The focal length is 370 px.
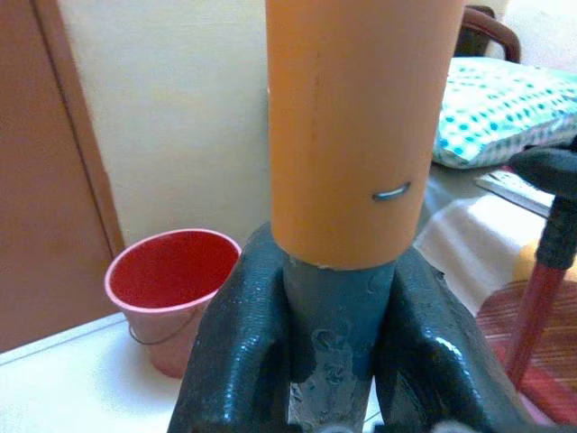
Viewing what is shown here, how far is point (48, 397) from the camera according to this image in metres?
0.851

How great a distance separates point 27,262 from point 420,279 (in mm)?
1037

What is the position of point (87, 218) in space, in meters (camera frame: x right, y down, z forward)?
(-0.499, 0.011, 0.886)

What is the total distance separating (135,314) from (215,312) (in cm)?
77.4

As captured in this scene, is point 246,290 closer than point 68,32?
Yes

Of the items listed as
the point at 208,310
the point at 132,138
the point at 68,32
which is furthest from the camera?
the point at 132,138

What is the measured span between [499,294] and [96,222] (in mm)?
881

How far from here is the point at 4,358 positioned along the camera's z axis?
0.927 metres

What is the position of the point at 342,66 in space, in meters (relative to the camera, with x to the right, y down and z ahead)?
(0.007, -0.022, 0.054)

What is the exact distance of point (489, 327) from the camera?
59.4 centimetres

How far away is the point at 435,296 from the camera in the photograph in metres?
0.064

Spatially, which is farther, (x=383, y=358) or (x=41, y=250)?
(x=41, y=250)

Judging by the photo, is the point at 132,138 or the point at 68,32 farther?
the point at 132,138

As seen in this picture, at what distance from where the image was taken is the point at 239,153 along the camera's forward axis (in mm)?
987

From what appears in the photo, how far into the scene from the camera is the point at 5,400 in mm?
843

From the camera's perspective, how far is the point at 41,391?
33.93 inches

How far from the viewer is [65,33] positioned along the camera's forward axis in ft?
2.277

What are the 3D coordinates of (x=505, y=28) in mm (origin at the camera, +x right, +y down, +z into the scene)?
(660, -573, 1119)

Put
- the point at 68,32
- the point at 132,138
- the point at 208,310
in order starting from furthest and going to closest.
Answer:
the point at 132,138, the point at 68,32, the point at 208,310

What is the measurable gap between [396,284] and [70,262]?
3.390ft

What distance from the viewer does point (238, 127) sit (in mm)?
947

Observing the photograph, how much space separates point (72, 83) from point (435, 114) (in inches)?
34.04
